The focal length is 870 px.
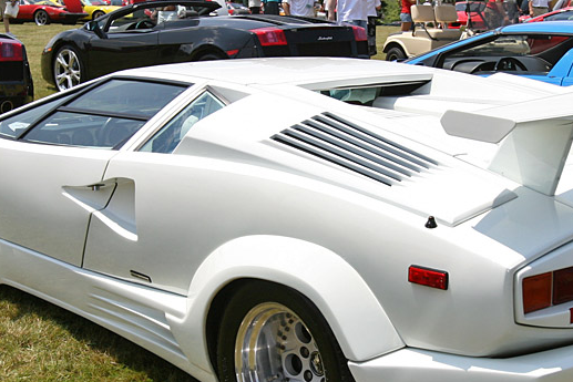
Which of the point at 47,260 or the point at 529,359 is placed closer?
the point at 529,359

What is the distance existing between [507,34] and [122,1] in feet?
134

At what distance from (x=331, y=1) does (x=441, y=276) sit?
427 inches

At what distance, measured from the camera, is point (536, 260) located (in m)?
2.15

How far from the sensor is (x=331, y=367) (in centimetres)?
245

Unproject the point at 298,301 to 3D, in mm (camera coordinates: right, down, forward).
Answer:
(36, 317, 2496)

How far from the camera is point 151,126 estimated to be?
3252 mm

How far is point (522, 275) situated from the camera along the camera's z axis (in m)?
2.12

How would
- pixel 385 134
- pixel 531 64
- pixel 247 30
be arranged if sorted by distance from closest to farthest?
pixel 385 134 < pixel 531 64 < pixel 247 30

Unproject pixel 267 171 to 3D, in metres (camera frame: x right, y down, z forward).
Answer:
(-0.06, -0.06, 2.70)

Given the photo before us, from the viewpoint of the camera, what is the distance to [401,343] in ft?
7.60

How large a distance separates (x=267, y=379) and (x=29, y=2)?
121 ft

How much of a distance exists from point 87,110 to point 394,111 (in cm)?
133

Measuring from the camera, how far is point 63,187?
11.5ft

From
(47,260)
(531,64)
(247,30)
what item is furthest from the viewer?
(247,30)

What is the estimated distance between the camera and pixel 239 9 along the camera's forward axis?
13.5m

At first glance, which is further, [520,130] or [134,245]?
[134,245]

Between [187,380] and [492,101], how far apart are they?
165 cm

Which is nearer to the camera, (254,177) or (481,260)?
(481,260)

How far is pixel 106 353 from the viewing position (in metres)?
3.66

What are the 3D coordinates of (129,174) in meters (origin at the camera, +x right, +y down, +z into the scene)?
(-0.56, -0.06, 3.19)

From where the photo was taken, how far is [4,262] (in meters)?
3.98

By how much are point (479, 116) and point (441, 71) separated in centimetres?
188
